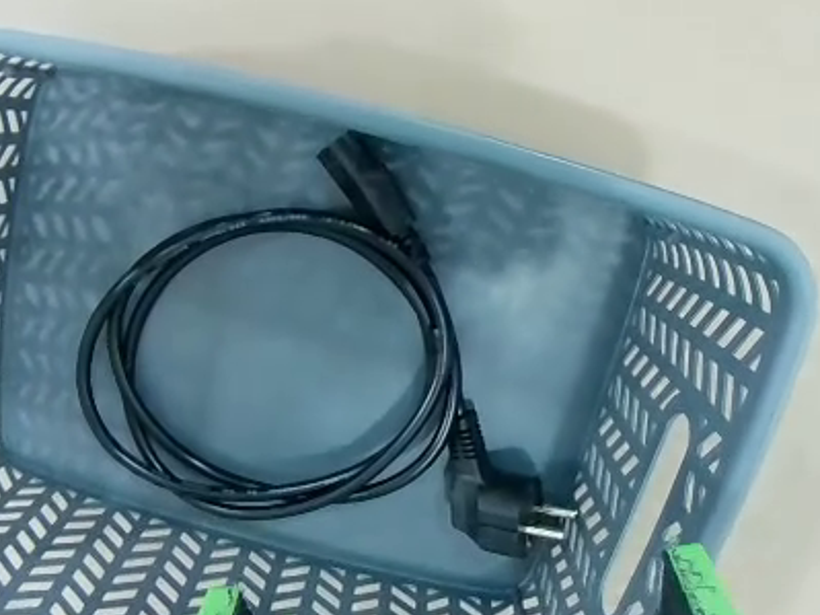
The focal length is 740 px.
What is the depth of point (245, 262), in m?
0.309
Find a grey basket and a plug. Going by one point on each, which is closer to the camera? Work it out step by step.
Grey basket: at (11, 165), depth ≈ 28.1 cm
Plug: at (500, 511), depth ≈ 32.1 cm
Depths: 28.1 < 32.1
Answer: grey basket
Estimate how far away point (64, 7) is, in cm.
27.4
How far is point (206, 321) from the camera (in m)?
0.317
